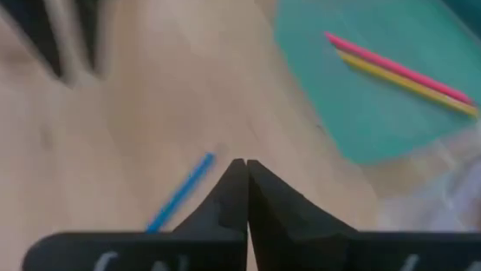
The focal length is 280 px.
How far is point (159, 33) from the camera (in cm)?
28.5
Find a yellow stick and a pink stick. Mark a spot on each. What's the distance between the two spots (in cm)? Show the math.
Yellow stick: pixel (403, 82), depth ≈ 28.9 cm
Pink stick: pixel (396, 66), depth ≈ 29.3 cm
Offset across the image ≈ 1.8 cm
Depth offset = 29.3 - 28.9 = 0.4 cm
Straight-line distance = √(offset across the image² + depth offset²) = √(1.8² + 0.4²) = 1.8 cm
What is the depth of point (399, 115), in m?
0.28
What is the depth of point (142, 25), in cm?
28.7
